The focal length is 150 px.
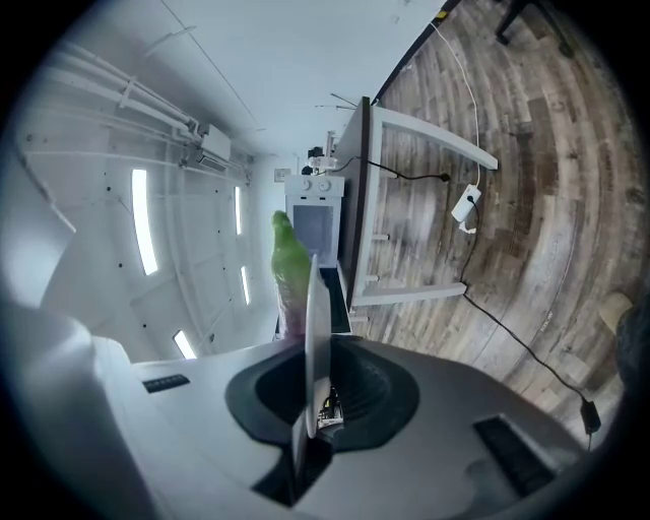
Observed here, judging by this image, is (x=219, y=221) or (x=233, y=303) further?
(x=233, y=303)

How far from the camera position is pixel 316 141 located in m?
3.210

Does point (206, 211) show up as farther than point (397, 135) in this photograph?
Yes

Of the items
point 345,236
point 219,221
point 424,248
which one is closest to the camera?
point 345,236

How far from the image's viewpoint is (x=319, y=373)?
0.084m

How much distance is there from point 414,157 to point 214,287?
4.569m

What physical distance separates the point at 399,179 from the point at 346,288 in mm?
1440

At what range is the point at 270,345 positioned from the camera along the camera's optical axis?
0.078 m

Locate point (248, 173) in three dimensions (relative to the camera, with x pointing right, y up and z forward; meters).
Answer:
(-2.380, 2.573, 4.065)

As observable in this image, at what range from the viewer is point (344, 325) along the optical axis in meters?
0.464

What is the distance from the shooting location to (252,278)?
517.6 centimetres

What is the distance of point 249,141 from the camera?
301.5 cm

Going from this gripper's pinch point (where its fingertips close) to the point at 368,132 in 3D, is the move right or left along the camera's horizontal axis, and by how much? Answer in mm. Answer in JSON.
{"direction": "right", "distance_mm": 134}

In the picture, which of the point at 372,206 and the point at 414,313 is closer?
the point at 372,206

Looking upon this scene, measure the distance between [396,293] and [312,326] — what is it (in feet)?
2.206

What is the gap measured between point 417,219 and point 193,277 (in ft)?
12.949

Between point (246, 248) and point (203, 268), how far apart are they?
181.8cm

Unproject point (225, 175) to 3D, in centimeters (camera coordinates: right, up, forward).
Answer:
(-231.9, 190.2, 294.1)

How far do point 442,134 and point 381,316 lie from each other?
1928 mm

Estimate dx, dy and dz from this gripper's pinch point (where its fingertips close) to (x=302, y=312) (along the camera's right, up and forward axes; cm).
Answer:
(-1.0, 1.3, 0.1)

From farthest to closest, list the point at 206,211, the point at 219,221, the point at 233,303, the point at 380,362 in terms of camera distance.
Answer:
the point at 233,303
the point at 219,221
the point at 206,211
the point at 380,362

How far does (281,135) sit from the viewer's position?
286.8 cm

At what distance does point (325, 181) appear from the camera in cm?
55.4

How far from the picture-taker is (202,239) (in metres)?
2.908

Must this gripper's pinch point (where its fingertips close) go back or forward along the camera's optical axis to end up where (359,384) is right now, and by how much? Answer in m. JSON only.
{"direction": "back", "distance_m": 0.033}

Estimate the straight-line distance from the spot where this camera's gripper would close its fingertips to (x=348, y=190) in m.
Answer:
0.553

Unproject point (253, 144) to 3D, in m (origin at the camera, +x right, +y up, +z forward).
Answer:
(-1.875, 2.901, 3.220)
